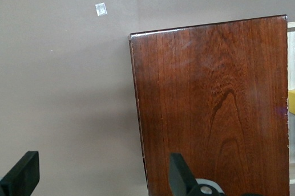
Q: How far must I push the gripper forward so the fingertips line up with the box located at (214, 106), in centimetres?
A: 21.3
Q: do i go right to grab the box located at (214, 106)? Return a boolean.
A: true
